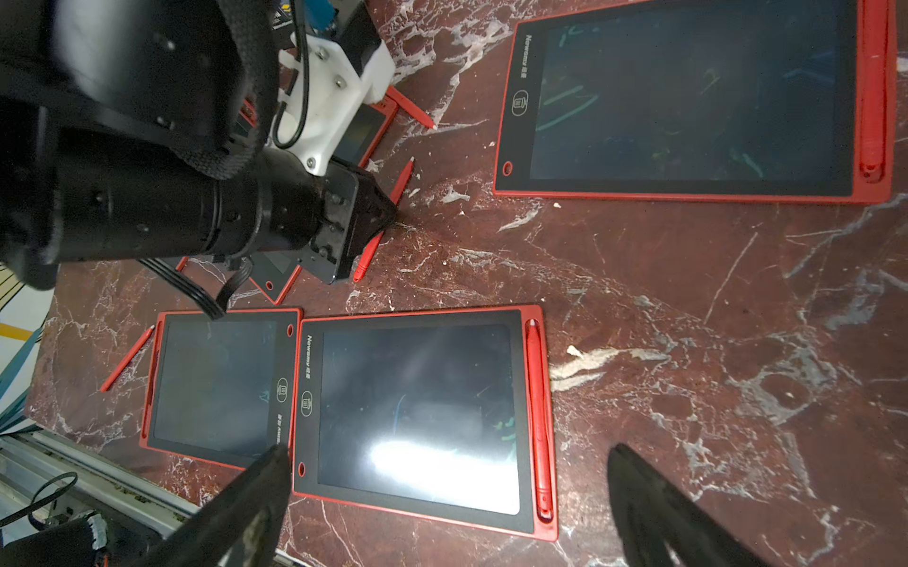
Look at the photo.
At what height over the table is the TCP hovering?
The drop is 14.8 centimeters.

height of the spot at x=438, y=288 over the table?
It's 0.0 centimeters up.

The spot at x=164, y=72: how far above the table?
It's 19.4 centimeters up.

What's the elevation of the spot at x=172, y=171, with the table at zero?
It's 17.0 centimeters up.

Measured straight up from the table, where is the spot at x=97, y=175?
It's 19.0 centimeters up.

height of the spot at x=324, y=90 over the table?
It's 11.2 centimeters up.

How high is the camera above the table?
It's 24.4 centimeters up.

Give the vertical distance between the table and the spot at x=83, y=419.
It's 0.0 centimeters up.

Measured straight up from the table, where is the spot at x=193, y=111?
It's 18.3 centimeters up.

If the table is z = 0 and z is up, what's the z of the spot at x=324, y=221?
Its height is 9.7 centimeters.

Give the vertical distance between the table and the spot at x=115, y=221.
Its height is 18.2 centimeters.

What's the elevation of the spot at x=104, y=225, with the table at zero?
It's 18.4 centimeters up.

